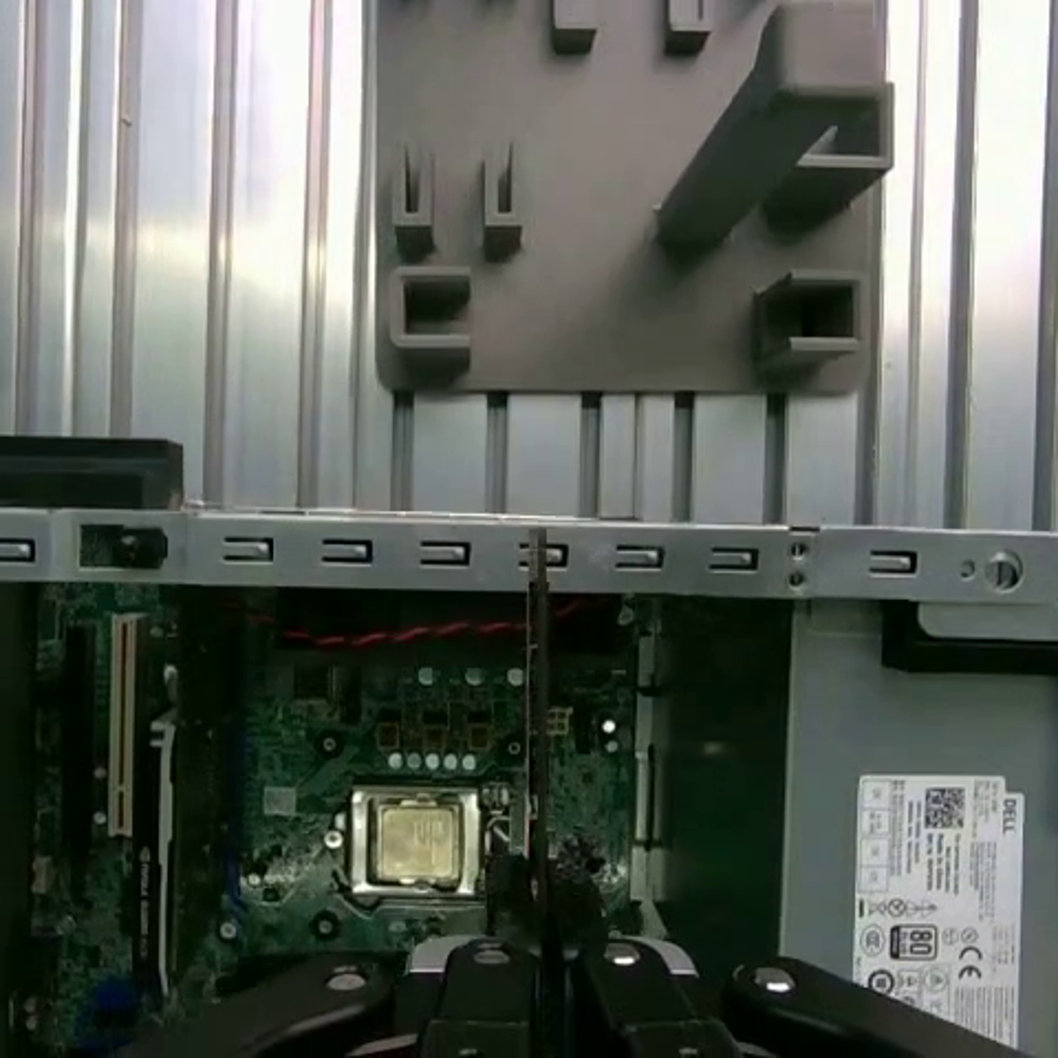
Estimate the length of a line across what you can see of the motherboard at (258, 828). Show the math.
Physical size ≈ 24.3 cm
Edge pixels: (35, 816), (632, 849)
Apparent size = sqrt((632 - 35)^2 + (849 - 816)^2) = 598 px
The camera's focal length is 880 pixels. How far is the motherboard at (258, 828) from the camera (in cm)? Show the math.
Depth = focal length * physical size / apparent size = 880 * 24.3 / 598 = 35.8 cm
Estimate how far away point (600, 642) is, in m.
0.355
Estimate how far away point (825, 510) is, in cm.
37.2
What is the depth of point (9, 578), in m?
0.194
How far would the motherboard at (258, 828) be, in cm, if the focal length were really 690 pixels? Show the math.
Depth = focal length * physical size / apparent size = 690 * 24.3 / 598 = 28.0 cm
